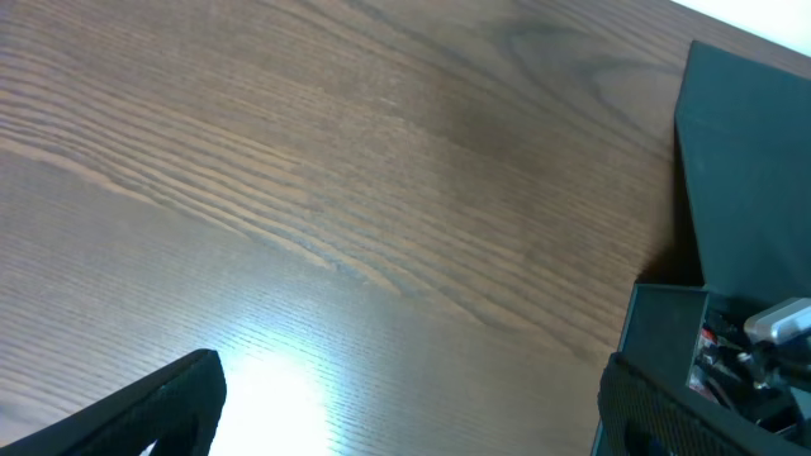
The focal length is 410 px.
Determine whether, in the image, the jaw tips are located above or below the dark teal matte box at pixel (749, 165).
below
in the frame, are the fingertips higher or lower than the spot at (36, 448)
higher
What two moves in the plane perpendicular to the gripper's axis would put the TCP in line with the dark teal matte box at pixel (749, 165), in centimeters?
32 centimeters to the right, 4 centimeters down
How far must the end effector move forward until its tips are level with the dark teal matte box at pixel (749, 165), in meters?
0.29 meters
